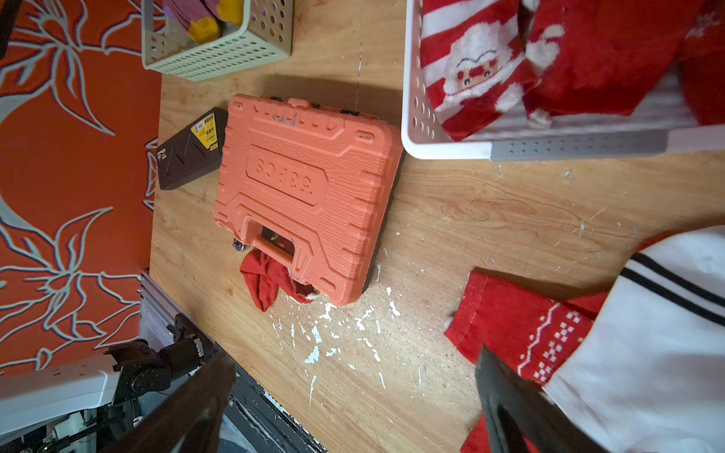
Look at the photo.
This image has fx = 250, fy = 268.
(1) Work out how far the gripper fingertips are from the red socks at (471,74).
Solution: 220 mm.
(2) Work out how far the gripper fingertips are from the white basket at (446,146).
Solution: 149 mm.
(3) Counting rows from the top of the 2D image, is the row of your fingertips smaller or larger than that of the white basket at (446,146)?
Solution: Larger.
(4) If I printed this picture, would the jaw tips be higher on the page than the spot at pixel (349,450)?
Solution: Yes.
